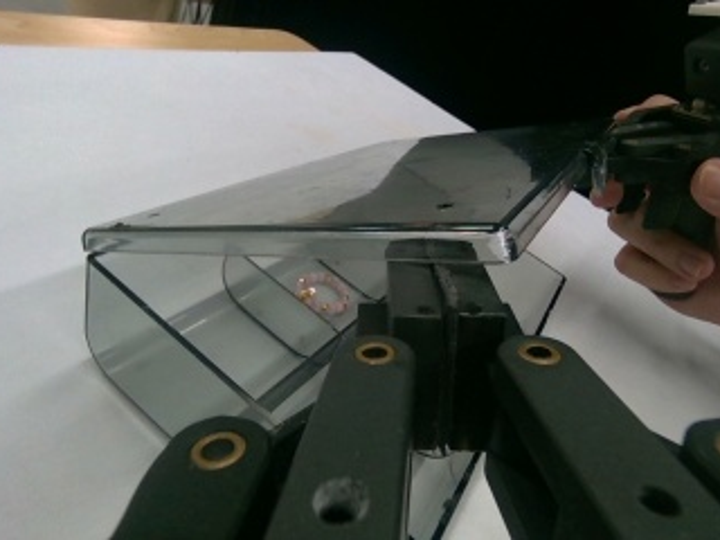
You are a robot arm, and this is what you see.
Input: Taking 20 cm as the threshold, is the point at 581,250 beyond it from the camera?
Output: yep
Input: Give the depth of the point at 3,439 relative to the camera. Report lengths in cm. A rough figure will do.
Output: The camera is 14 cm from the point at 3,439.
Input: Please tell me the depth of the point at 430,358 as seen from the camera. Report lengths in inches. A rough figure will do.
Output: Approximately 3 in.
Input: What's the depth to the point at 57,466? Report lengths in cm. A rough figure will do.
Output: Depth: 14 cm.
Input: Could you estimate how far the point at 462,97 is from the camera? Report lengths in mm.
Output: About 983 mm from the camera.
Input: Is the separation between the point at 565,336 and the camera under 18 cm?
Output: nope
